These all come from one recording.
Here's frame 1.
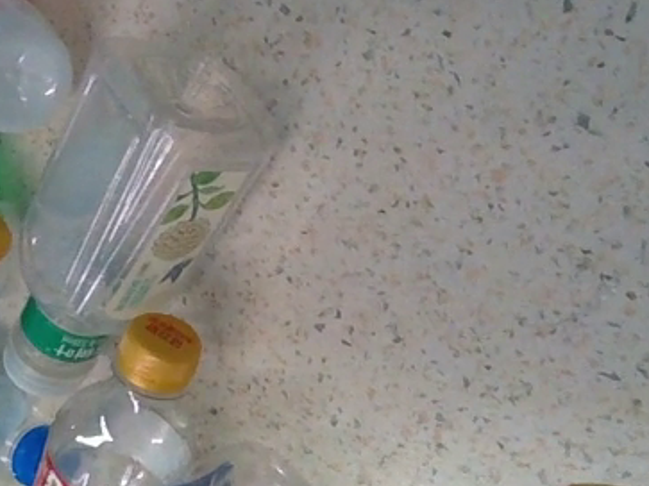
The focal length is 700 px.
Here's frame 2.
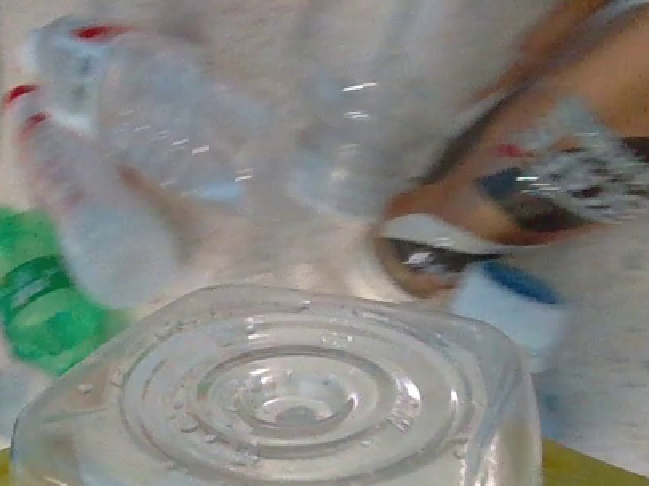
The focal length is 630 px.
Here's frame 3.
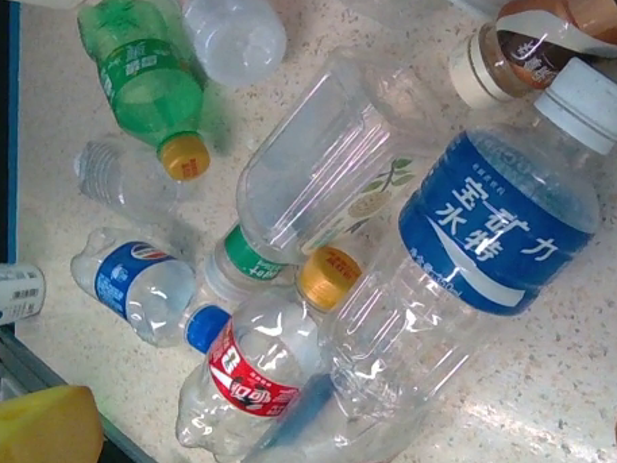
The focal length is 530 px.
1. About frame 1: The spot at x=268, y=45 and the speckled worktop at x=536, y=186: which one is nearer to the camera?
the speckled worktop at x=536, y=186
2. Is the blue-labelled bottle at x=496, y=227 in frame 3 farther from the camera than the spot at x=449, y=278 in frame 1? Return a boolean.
false
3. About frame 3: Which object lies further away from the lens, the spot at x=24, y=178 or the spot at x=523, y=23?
the spot at x=24, y=178
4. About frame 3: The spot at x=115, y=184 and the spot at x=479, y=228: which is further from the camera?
the spot at x=115, y=184
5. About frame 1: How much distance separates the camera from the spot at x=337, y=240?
244 mm
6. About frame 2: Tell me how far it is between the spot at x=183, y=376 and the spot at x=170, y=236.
232 mm
